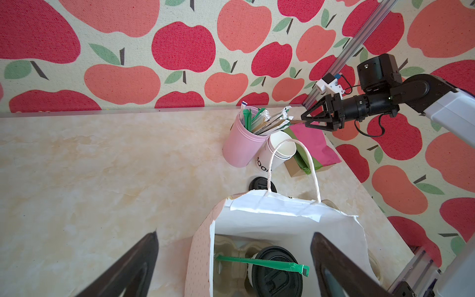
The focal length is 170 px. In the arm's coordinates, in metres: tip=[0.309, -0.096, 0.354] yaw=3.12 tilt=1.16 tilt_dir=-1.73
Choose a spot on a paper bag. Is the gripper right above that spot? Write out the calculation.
Paper bag: at (259, 214)
Spot straight below the gripper: (183, 276)
Gap right in the image: about 0.092 m
Gap up in the image: about 0.066 m
Image right, in the arm's axes = (cos(yaw), sin(yaw)) = (cos(3.12), sin(3.12)) = (-1.000, 0.022)
Image up, in the arm's axes = (-sin(yaw), cos(yaw)) = (-0.022, -1.000)
Move = gap right * image right + gap up * image up = 0.092 * (-1.000, 0.022) + 0.066 * (-0.022, -1.000) = (-0.093, -0.064) m
New position = tip + move = (0.309, -0.096) + (-0.093, -0.064) = (0.216, -0.160) m
Length of the move = sqrt((-0.093)^2 + (-0.064)^2) = 0.113 m
Lined up (within 0.02 m)? 0.113 >= 0.02, so no
